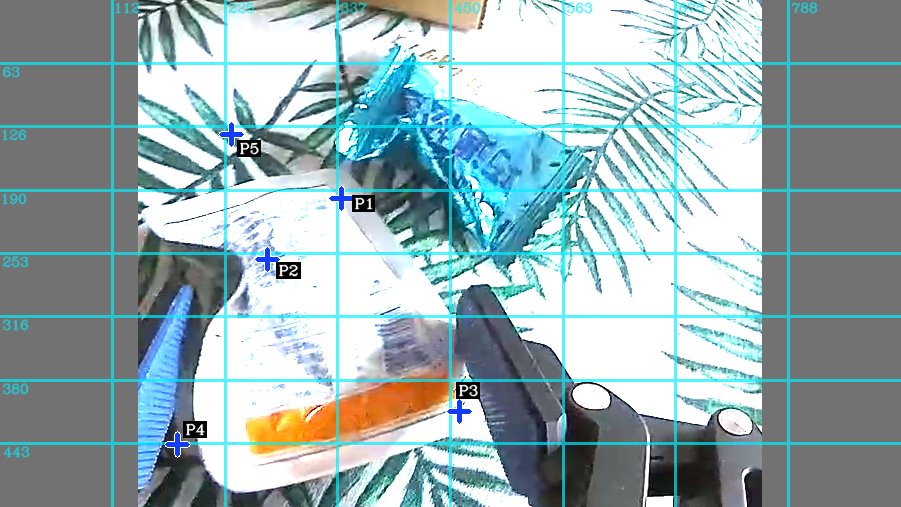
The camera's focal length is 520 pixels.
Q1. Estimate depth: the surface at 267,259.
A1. Somewhere near 113mm.

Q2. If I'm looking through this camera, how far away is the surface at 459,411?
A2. The surface at 459,411 sits about 114mm away.

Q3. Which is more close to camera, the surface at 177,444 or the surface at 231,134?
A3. Looks like the surface at 177,444.

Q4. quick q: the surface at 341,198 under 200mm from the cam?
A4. Yep

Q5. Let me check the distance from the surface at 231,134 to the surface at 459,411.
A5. approx 109mm

